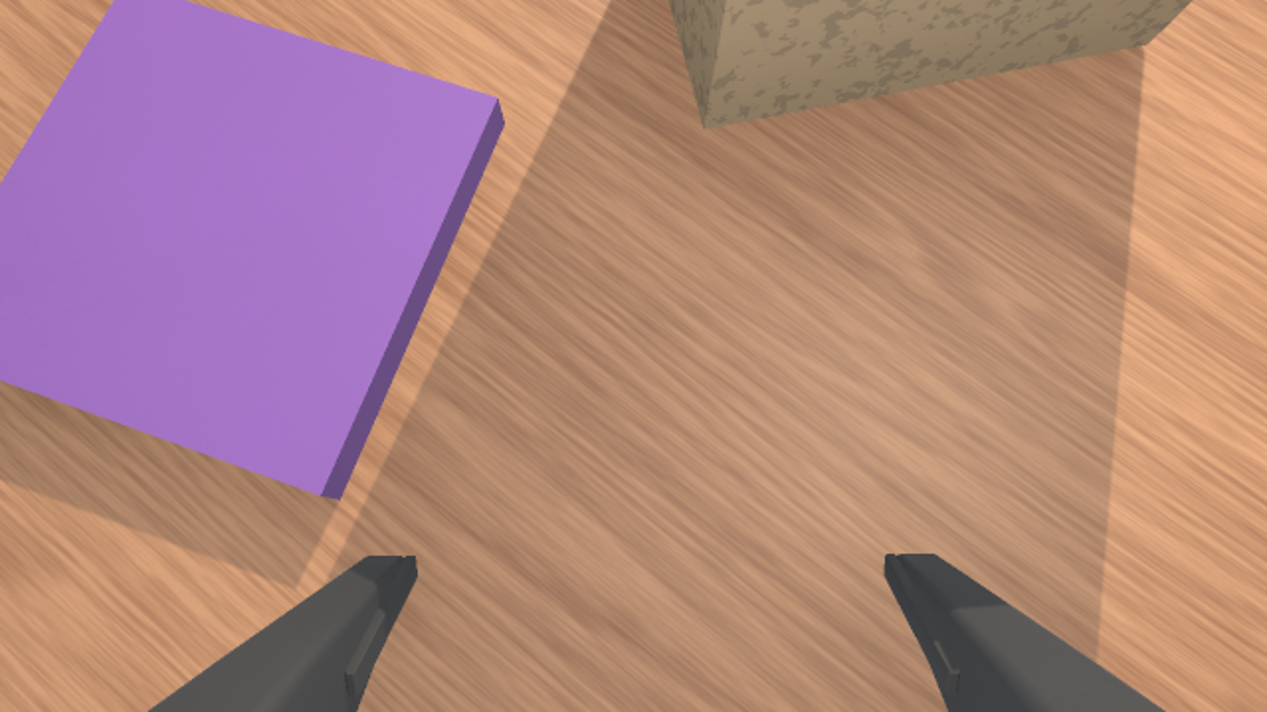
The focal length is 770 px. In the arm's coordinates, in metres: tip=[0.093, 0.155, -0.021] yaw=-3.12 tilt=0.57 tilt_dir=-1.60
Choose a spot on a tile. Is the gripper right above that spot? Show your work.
Tile: at (232, 234)
Where the gripper would land: (648, 564)
Gap right in the image ≈ -0.073 m
Gap up in the image ≈ 0.056 m
Image right, in the arm's axes = (cos(yaw), sin(yaw)) = (cos(-3.12), sin(-3.12)) = (-1.000, -0.022)
Image up, in the arm's axes = (-sin(yaw), cos(yaw)) = (0.022, -1.000)
Move = gap right × image right + gap up × image up = -0.073 × (-1.000, -0.022) + 0.056 × (0.022, -1.000) = (0.074, -0.054) m
New position = tip + move = (0.093, 0.155) + (0.074, -0.054) = (0.167, 0.101) m
Distance to move = √(0.074² + (-0.054)²) = 0.092 m
Lined up (within 0.02 m)? 0.092 ≥ 0.02, so no
